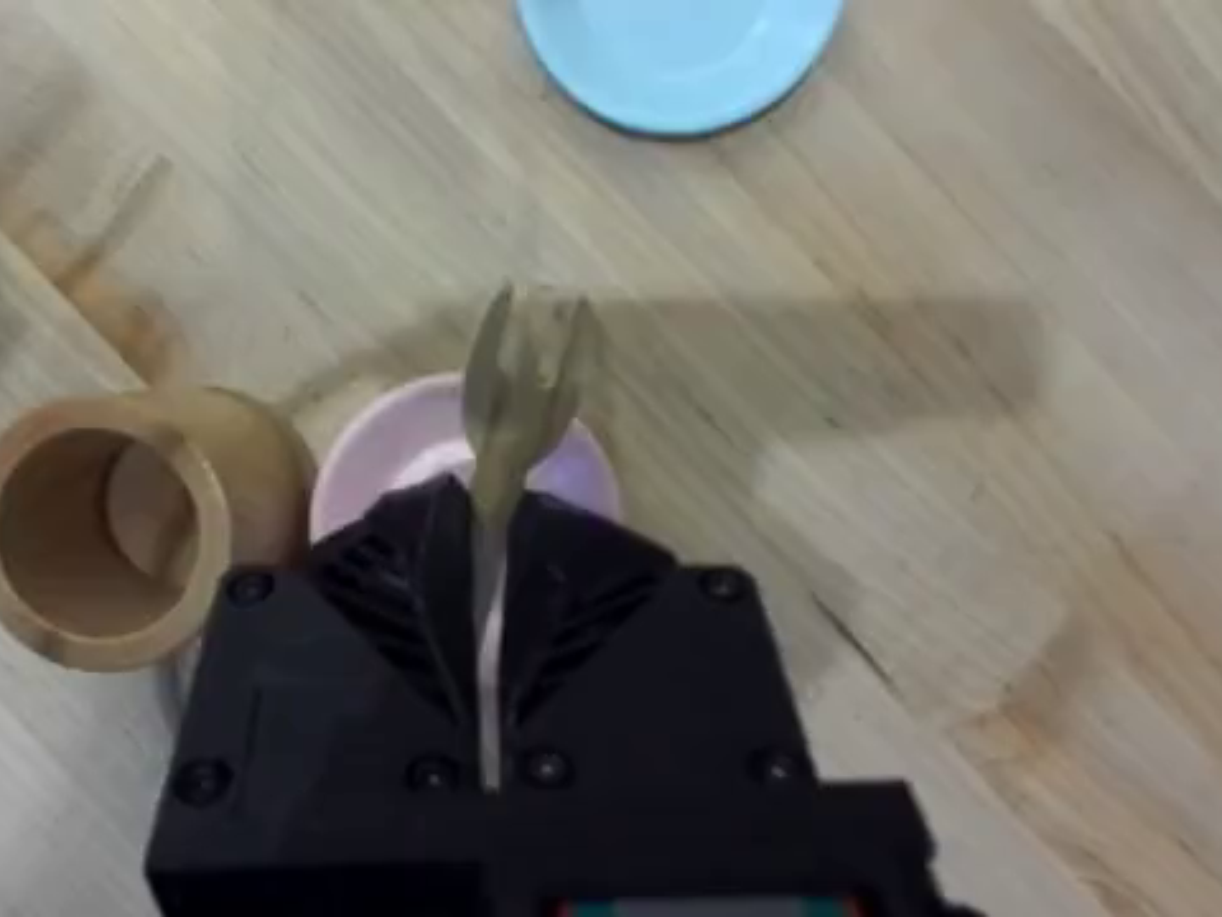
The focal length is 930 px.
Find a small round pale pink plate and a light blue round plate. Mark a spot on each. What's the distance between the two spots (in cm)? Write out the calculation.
Small round pale pink plate: at (400, 444), depth ≈ 23.8 cm
Light blue round plate: at (678, 67), depth ≈ 23.0 cm
Offset across the image ≈ 11.6 cm
Depth offset = 23.8 - 23.0 = 0.8 cm
Distance = √(offset across the image² + depth offset²) = √(11.6² + 0.8²) = 11.6 cm
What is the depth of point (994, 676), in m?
0.240
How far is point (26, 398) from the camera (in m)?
0.251
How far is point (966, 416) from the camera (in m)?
0.236
